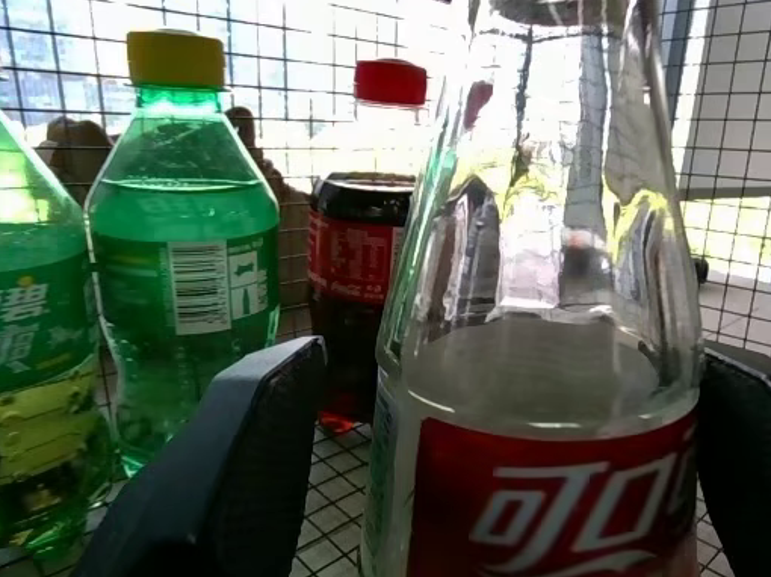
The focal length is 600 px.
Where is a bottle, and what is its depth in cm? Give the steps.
Location: (183, 215)
Edge pixels: (95, 258), (275, 234)
Size in pixels = √((275 − 95)² + (258 − 234)²) = 182 px
Real size ≈ 5.7 cm
Distance = focal length × real size / size in pixels = 600 × 5.7 / 182 = 18.8 cm
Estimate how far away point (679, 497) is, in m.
0.076
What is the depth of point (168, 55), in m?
0.185
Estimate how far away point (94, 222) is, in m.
0.186
